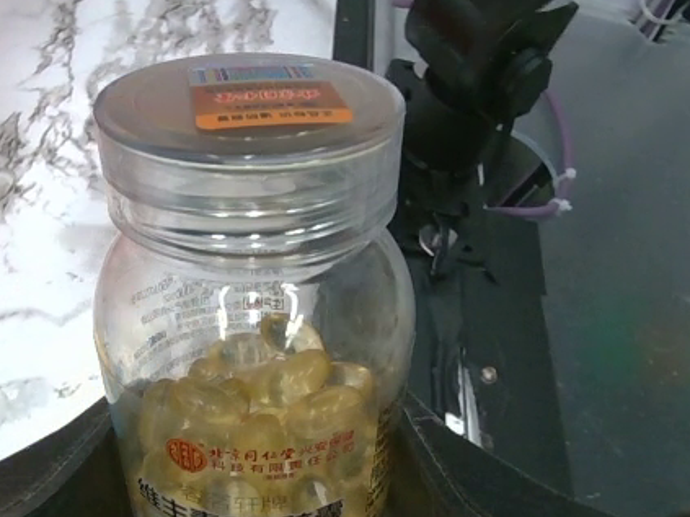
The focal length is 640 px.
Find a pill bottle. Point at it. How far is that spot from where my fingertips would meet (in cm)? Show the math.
Where the fingertips would meet: pixel (264, 396), depth ≈ 14.9 cm
Pill bottle: pixel (256, 296), depth ≈ 7.9 cm
Ahead = object depth − fingertip depth = 7.9 − 14.9 = -7.0 cm
Right of the fingertips ≈ 0.2 cm
Down from the fingertips ≈ -2.1 cm
Straight-line distance = √(ahead² + right² + down²) = √((-7.0)² + 0.2² + (-2.1)²) = 7.3 cm
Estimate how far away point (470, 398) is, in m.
0.38
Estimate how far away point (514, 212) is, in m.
0.47
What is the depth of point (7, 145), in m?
0.40
